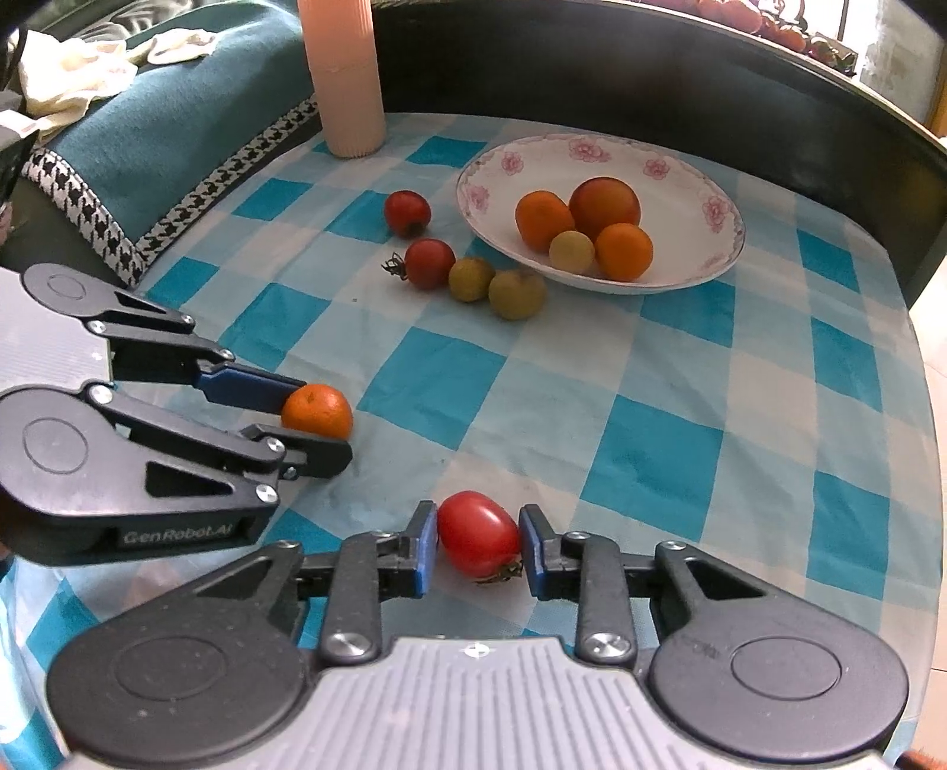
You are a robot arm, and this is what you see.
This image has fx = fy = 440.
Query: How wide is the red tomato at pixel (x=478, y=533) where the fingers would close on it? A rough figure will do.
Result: 1 inch.
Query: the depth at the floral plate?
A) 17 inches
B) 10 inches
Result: B) 10 inches
